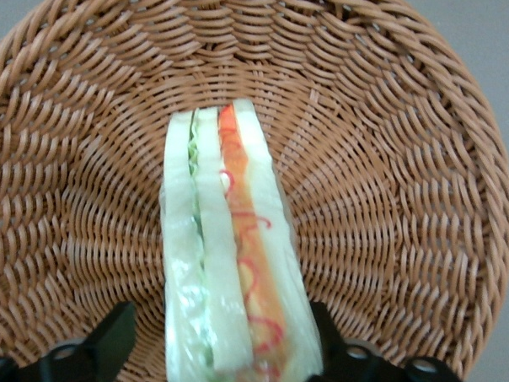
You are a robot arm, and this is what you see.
### With pixel x growing to the right, is the x of the sandwich located at (229,278) minus the x of the basket weave located at (382,168) negative or positive?
negative

### To wedge a folded napkin into the gap between the sandwich located at (229,278) and the basket weave located at (382,168), which side of the basket weave located at (382,168) should it go against, from the camera's view: right or left?
left

### Would it be incorrect to say the basket weave located at (382,168) sits farther from the lens than the sandwich located at (229,278)?
no

